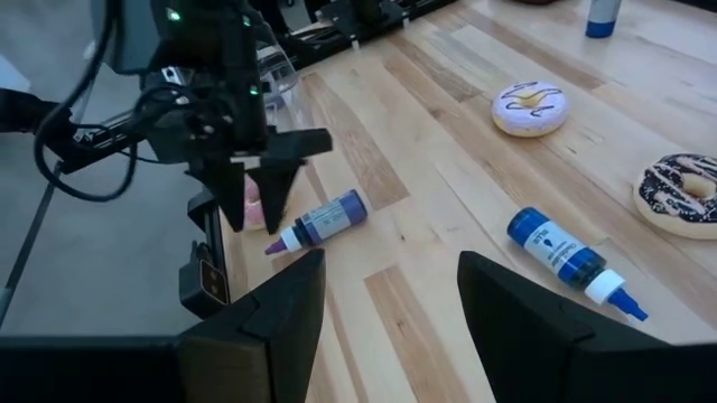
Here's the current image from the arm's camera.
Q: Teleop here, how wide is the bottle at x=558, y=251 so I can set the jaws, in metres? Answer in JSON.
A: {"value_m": 0.032}
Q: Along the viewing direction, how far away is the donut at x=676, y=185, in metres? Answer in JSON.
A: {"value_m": 0.314}
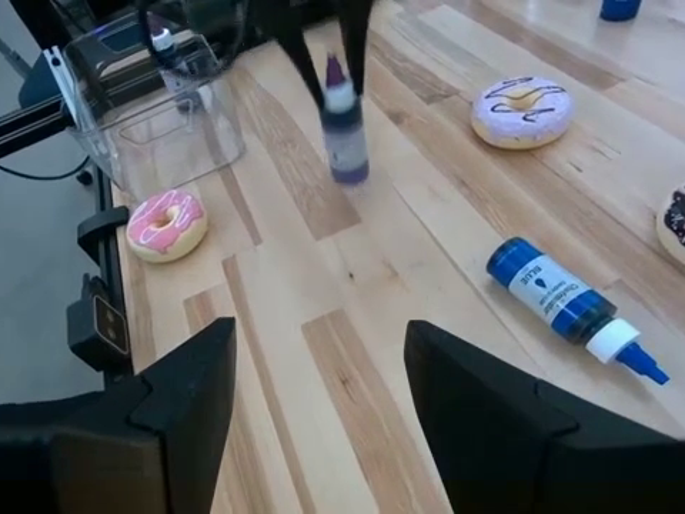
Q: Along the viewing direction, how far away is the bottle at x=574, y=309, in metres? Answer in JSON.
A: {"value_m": 0.286}
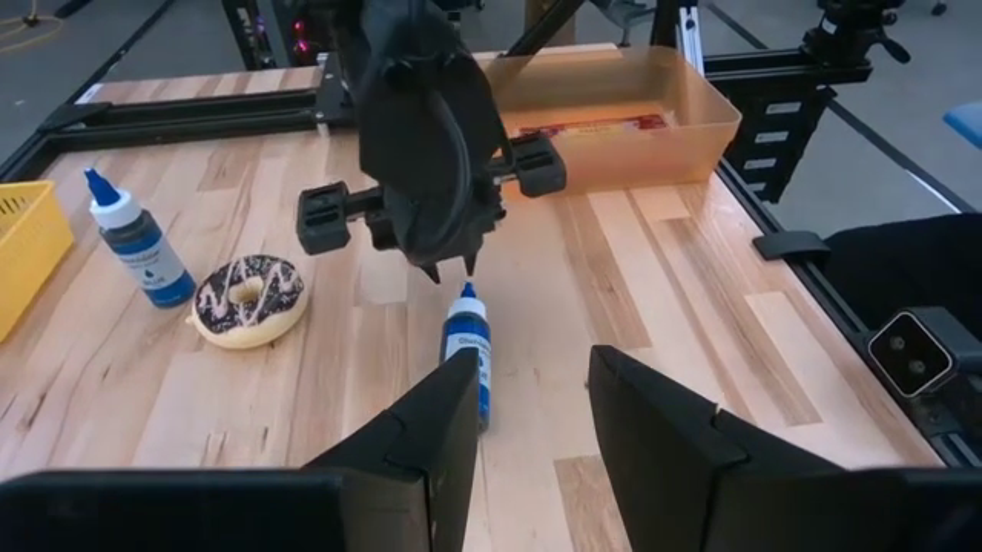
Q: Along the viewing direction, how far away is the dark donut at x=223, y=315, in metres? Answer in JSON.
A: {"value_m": 0.354}
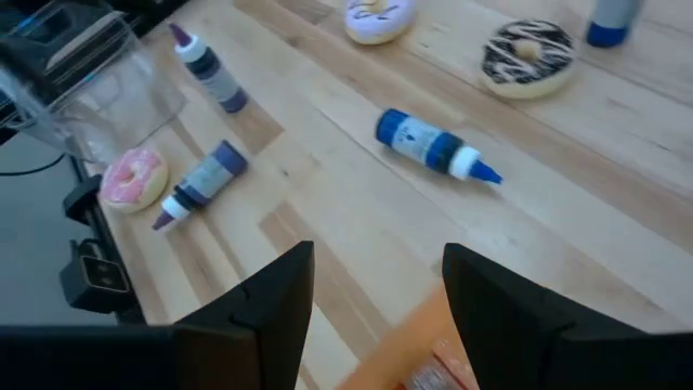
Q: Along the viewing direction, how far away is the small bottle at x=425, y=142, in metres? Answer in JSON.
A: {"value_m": 0.301}
